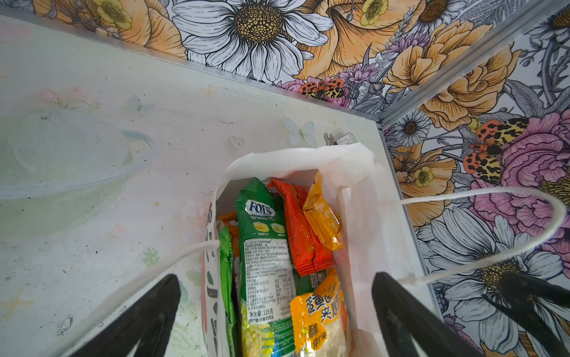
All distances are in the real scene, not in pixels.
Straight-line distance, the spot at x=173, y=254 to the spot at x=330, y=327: 10.2 in.
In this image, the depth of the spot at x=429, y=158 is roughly 25.4 in.
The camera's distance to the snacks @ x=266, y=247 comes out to 7.2 in.
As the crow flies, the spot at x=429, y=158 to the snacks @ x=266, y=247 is 27.2 in.
